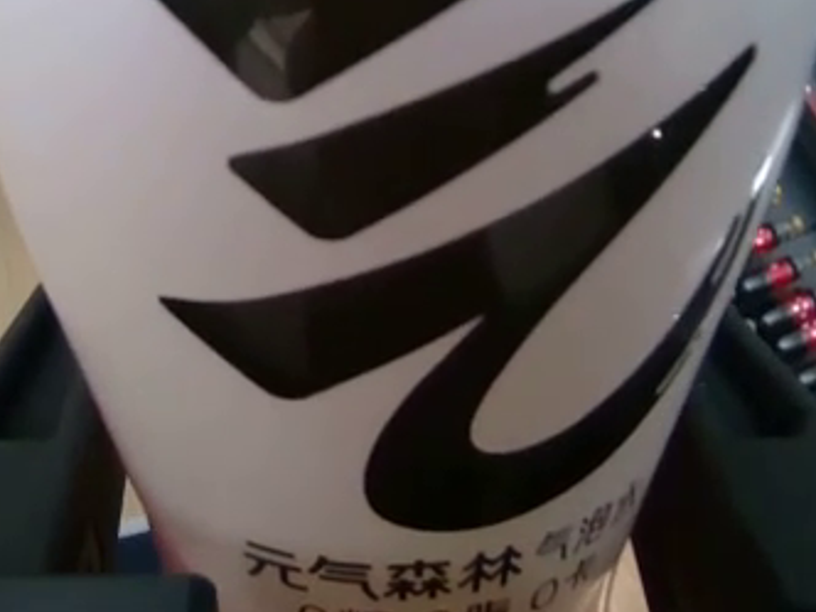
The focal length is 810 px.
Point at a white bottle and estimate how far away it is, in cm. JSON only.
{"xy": [389, 28], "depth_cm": 5.0}
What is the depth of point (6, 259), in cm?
24.8
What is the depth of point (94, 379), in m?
0.07
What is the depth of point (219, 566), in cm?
8.1
